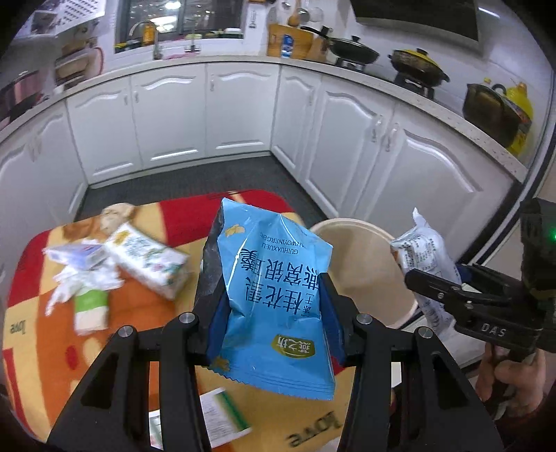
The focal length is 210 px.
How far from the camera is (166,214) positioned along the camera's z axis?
316mm

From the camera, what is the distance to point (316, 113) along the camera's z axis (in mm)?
931

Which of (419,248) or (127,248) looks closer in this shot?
(419,248)

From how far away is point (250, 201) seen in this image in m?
0.361

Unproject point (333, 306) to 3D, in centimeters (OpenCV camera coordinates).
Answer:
(2.5, 3.4, 8.7)

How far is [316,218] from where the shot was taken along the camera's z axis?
1111 mm

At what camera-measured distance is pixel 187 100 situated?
1.028 meters

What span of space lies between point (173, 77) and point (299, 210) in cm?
106.4

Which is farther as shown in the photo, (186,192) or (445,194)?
(186,192)

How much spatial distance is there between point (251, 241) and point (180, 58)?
1.274 metres

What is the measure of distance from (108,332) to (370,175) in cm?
85.2

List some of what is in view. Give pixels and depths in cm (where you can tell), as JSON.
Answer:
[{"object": "tissue pack", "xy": [149, 261], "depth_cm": 20.9}, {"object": "cream trash bin", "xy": [365, 257], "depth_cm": 50.0}, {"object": "small blue box", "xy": [80, 253]}, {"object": "blue snack packet", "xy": [274, 298], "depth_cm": 10.3}, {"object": "green-and-white leaflet", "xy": [222, 417]}, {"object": "white packet", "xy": [420, 253], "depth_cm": 14.4}]

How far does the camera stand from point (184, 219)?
313 millimetres

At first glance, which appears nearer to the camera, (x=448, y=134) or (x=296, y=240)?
(x=296, y=240)

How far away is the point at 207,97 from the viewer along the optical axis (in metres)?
1.068

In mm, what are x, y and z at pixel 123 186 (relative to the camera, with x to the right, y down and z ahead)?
(-1002, -268, 1142)

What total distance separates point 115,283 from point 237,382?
172 mm

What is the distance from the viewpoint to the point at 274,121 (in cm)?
135.0
